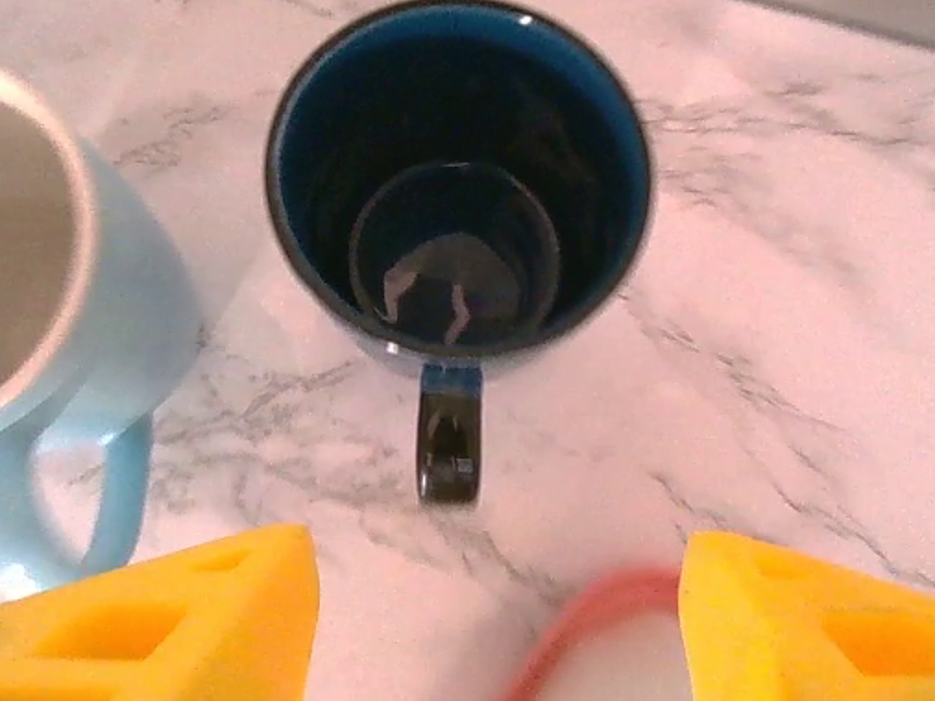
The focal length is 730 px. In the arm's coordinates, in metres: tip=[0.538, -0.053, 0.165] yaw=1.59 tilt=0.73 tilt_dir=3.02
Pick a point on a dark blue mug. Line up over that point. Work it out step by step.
Dark blue mug: pixel (457, 154)
Going straight down, the gripper lands at: (449, 519)
Offset right in the picture ≈ -0.001 m
Offset up in the picture ≈ 0.117 m
Picture right, in the arm's axes = (cos(yaw), sin(yaw)) = (cos(1.59), sin(1.59)) = (-0.019, 1.000)
Picture up, in the arm's axes = (-sin(yaw), cos(yaw)) = (-1.000, -0.019)
Move = offset right × picture right + offset up × picture up = -0.001 × (-0.019, 1.000) + 0.117 × (-1.000, -0.019) = (-0.117, -0.003) m
Goal = tip + move = (0.538, -0.053) + (-0.117, -0.003) = (0.421, -0.056) m
Distance to move = √((-0.117)² + (-0.003)²) = 0.117 m
Lined up before moving (within 0.02 m)? 0.117 ≥ 0.02, so no
